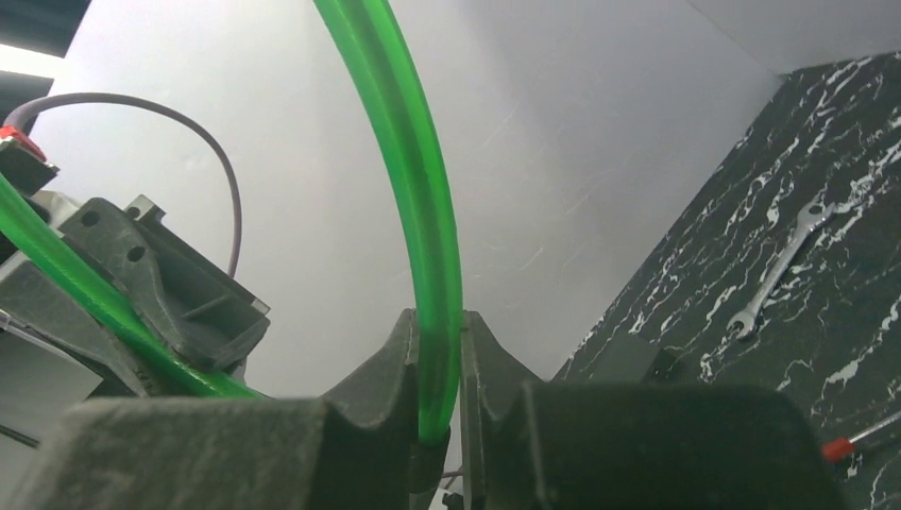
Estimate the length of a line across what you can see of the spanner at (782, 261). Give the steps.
Real span ≈ 17.0 cm
Endpoints: (736, 331), (821, 205)
Span in pixels = sqrt((821 - 736)^2 + (331 - 205)^2) = 152 px
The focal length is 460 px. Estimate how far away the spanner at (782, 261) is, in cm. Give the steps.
Distance from the camera = focal length * real span / span in pixels = 460 * 17.0 / 152 = 51.4 cm
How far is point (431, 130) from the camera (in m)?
0.101
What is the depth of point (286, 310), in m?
0.825
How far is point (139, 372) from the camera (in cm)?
17.4
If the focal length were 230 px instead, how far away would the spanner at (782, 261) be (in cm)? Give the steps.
Distance from the camera = focal length * real span / span in pixels = 230 * 17.0 / 152 = 25.7 cm
